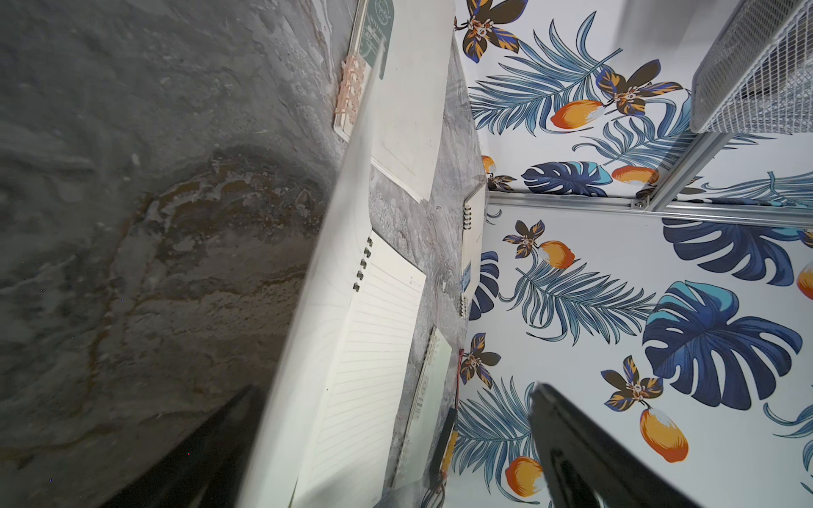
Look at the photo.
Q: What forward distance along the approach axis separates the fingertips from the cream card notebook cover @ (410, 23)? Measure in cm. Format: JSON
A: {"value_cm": 28.7}
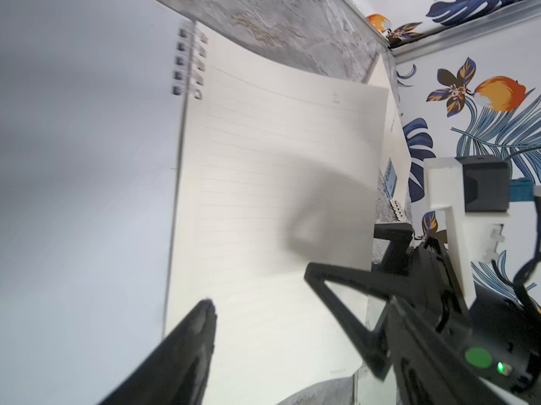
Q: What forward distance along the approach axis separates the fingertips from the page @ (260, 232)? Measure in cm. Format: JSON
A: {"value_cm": 10.7}
